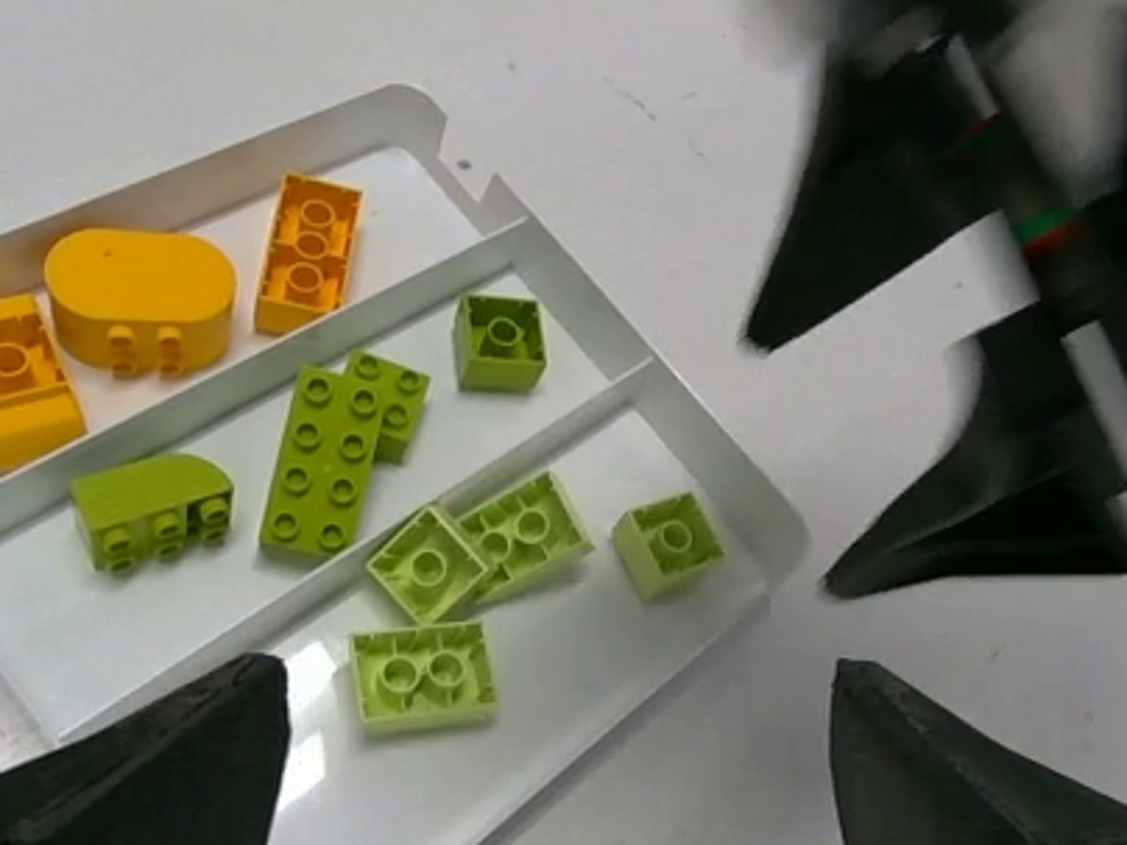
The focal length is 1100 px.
1. Which would take more copies to span the length of a table: the lime green lego seen at (x=146, y=508) or the white tray seen at (x=380, y=815)?
the lime green lego
2. Lit by the same flash from equal distance, which of the white tray seen at (x=380, y=815) or the lime green lego seen at (x=146, y=508) would block less of the light?
the lime green lego
